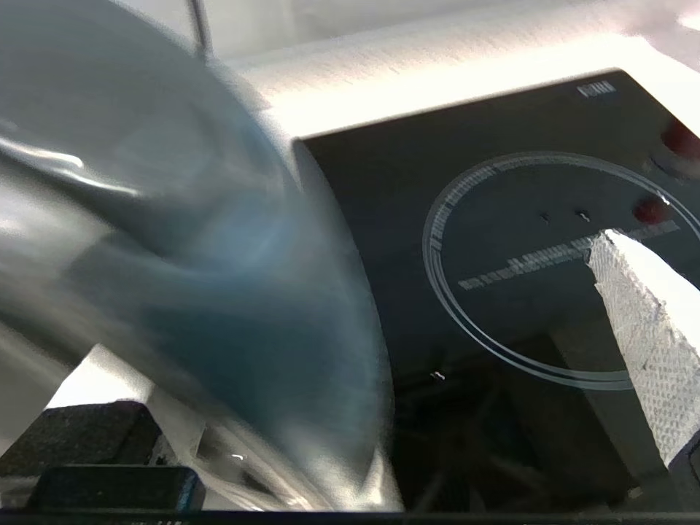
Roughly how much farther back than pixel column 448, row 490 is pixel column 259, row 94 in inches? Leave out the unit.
7.9

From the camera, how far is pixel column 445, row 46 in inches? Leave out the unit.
17.4

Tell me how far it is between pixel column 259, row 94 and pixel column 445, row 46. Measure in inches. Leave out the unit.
7.0

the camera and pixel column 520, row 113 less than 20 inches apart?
Yes

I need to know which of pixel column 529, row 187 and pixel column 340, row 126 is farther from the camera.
pixel column 340, row 126

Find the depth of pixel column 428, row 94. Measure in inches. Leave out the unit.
16.5

